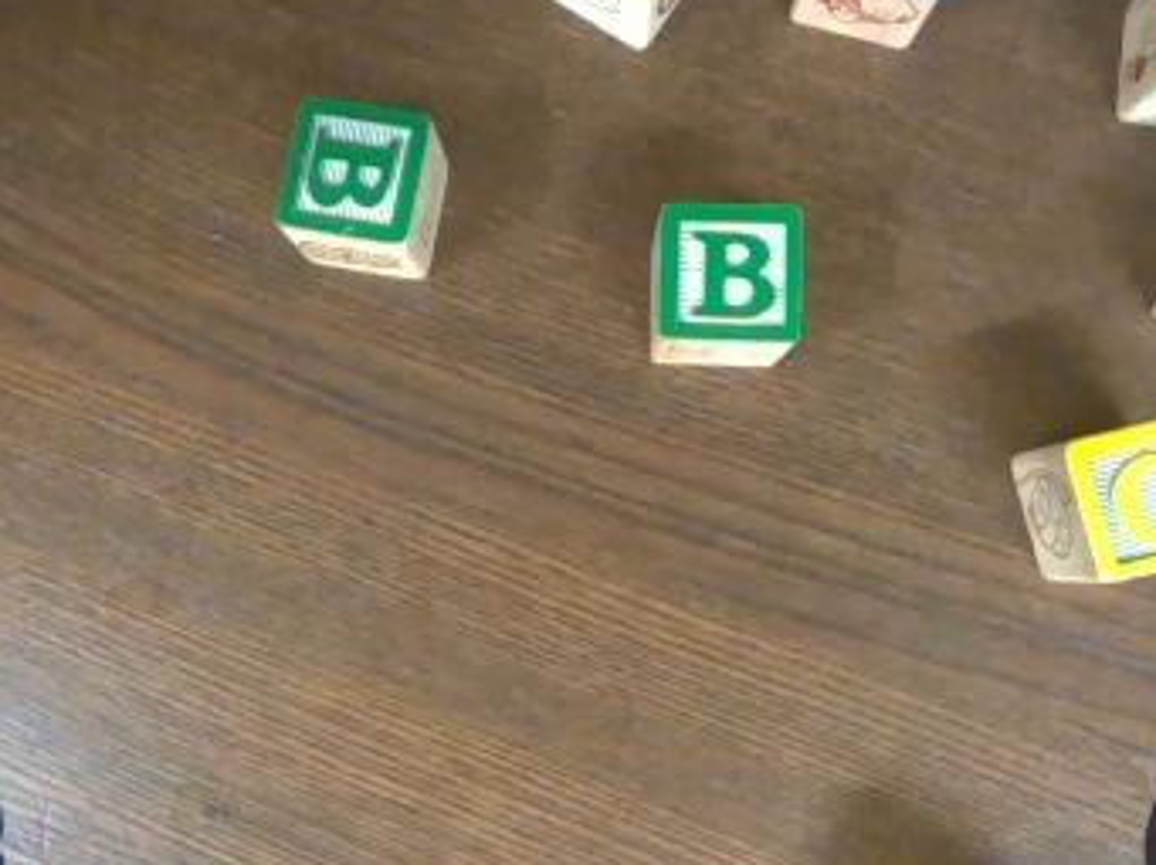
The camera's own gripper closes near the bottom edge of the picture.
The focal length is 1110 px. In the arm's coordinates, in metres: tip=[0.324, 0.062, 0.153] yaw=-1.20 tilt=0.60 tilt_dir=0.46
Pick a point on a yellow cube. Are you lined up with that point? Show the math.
Yellow cube: pixel (1123, 490)
Where the gripper would land, going straight down: (576, 680)
Error right in the image ~ 0.113 m
Error up in the image ~ 0.041 m
Image right, in the arm's axes = (cos(yaw), sin(yaw)) = (cos(-1.20), sin(-1.20)) = (0.362, -0.932)
Image up, in the arm's axes = (-sin(yaw), cos(yaw)) = (0.932, 0.362)
Move = error right * image right + error up * image up = 0.113 * (0.362, -0.932) + 0.041 * (0.932, 0.362) = (0.079, -0.090) m
New position = tip + move = (0.324, 0.062) + (0.079, -0.090) = (0.403, -0.028) m
Distance to move = sqrt(0.079**2 + (-0.090)**2) = 0.120 m
Lined up (within 0.02 m)? 0.120 >= 0.02, so no
